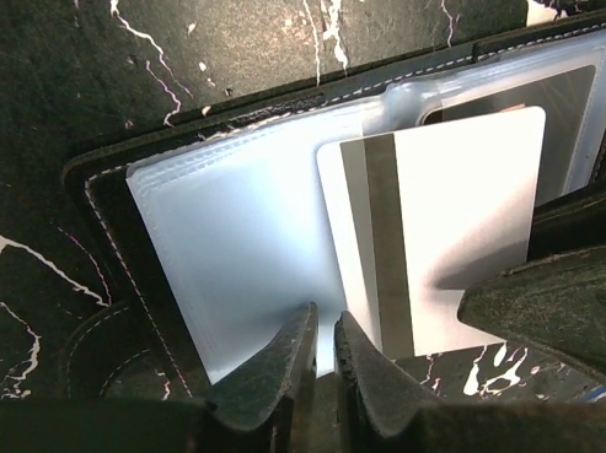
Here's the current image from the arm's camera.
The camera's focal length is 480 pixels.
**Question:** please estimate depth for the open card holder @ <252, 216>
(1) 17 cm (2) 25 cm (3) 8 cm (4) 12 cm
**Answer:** (4)

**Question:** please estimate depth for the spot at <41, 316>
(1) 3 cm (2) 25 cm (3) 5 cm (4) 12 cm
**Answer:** (4)

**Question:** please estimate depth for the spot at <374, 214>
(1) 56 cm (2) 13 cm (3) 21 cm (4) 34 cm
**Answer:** (2)

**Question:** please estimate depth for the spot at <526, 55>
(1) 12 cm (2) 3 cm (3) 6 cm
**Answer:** (1)

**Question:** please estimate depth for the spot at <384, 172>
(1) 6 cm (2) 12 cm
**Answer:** (2)

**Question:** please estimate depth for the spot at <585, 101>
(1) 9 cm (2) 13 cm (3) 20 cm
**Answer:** (2)

